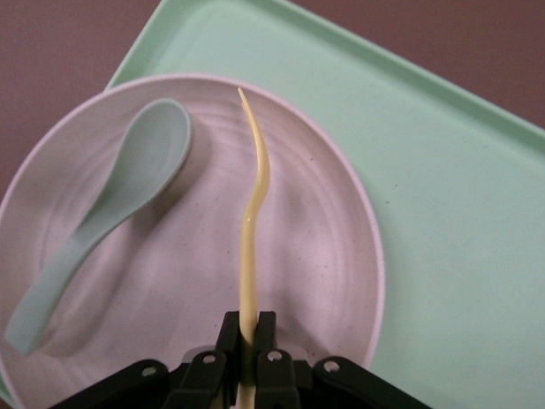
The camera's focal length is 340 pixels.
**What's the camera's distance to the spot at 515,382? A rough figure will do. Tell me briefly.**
Depth: 6 in.

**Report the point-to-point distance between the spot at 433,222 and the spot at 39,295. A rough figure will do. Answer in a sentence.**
They're about 8 in apart.

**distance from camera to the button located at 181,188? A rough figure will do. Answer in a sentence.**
This image doesn't seem to have a button in it.

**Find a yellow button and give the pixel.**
I don't see any yellow button in this image.

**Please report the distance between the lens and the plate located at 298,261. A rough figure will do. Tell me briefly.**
Depth: 7 in.

